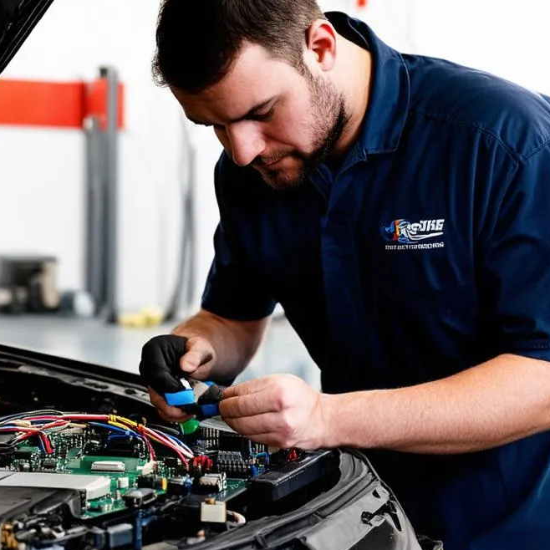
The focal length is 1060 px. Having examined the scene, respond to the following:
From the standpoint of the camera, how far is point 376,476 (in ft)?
5.19

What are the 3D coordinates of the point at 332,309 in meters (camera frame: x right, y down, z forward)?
(0.09, 0.06, 1.75)

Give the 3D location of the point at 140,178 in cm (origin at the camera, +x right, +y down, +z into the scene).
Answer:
(-107, -77, 838)

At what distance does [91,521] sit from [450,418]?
0.52 metres

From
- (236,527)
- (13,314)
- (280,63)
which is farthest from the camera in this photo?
(13,314)

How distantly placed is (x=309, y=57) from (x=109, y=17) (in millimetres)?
6950

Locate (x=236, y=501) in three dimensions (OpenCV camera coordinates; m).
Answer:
(-0.05, 0.30, 1.41)

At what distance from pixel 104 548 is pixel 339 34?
95cm

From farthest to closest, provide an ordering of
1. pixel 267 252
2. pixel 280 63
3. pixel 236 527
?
pixel 267 252, pixel 280 63, pixel 236 527

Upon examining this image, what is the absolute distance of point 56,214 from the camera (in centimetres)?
833

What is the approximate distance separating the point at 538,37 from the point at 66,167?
13.6 ft

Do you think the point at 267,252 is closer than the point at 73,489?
No

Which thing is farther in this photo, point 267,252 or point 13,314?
point 13,314

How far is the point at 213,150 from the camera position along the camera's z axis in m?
8.39

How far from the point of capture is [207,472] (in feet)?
4.92

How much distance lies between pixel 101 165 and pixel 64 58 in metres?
0.89

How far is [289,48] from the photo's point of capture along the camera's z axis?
1548mm

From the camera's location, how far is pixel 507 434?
153cm

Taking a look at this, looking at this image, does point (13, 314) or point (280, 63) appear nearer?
point (280, 63)

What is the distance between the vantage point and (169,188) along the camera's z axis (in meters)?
8.44

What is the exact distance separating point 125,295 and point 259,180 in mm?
6688

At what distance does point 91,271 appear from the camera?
27.6 feet

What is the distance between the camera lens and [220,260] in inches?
79.2
